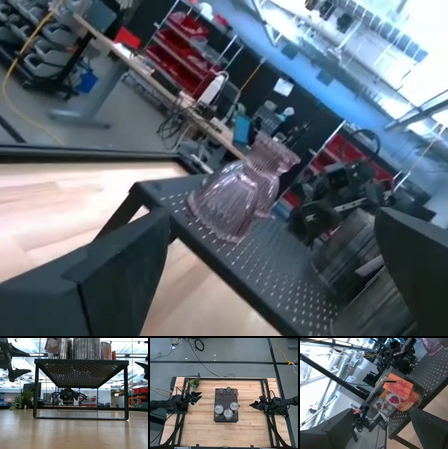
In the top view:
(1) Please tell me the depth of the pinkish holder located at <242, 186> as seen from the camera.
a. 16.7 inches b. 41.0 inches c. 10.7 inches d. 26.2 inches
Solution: c
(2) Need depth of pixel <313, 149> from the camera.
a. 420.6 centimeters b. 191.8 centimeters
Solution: a
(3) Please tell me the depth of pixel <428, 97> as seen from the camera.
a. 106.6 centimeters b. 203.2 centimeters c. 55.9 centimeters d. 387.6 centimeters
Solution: d
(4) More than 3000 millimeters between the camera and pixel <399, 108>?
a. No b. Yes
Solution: b
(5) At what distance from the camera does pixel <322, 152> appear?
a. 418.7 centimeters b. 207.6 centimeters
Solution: a
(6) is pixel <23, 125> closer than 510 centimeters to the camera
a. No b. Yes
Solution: b
